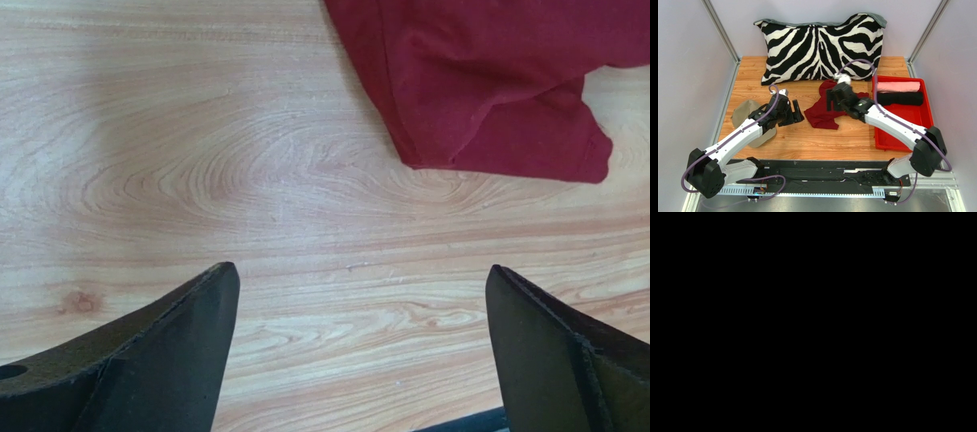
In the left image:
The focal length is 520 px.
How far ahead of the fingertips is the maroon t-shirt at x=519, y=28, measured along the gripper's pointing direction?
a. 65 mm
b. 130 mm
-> b.
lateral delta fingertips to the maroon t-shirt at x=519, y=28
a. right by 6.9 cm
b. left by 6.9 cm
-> a.
